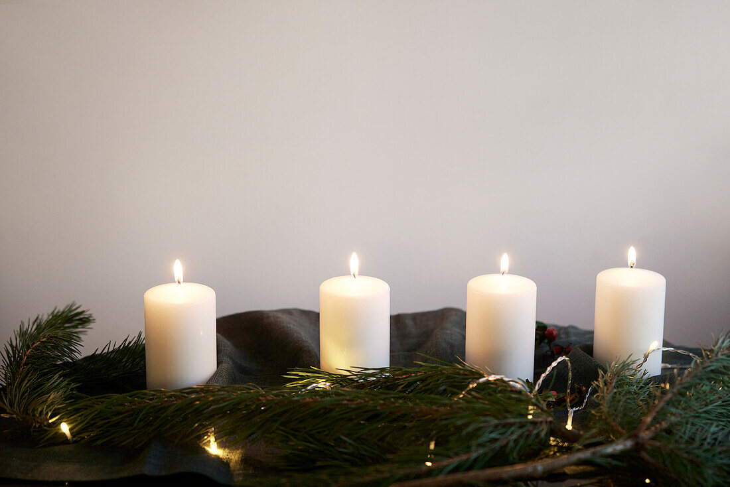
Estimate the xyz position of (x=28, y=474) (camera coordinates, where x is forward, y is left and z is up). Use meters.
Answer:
(0.48, 0.27, -0.19)

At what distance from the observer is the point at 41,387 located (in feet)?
1.87

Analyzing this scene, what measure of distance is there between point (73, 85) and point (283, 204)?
22.5 inches

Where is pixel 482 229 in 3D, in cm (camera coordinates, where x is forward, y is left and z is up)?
(151, -30, 4)

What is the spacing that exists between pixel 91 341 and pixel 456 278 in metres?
1.00

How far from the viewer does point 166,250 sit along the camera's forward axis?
1.52m

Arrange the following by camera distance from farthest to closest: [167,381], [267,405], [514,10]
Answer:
[514,10]
[167,381]
[267,405]

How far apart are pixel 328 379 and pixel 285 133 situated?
0.98 meters

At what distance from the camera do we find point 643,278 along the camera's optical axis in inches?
28.6

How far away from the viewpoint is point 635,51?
141cm

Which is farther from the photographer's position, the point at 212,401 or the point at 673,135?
the point at 673,135

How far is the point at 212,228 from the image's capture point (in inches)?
59.3

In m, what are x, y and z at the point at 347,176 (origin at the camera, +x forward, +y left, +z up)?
(1.47, 0.04, 0.17)

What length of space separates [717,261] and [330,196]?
102 centimetres

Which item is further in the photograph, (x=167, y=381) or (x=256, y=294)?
(x=256, y=294)

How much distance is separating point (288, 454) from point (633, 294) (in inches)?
18.3

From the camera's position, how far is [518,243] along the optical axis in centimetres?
152

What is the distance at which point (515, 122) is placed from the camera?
144 centimetres

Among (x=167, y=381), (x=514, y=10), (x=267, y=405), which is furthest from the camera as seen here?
(x=514, y=10)

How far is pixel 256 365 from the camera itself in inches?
30.2

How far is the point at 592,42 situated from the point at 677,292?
69cm

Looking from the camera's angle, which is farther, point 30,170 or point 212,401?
point 30,170

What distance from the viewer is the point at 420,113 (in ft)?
4.71
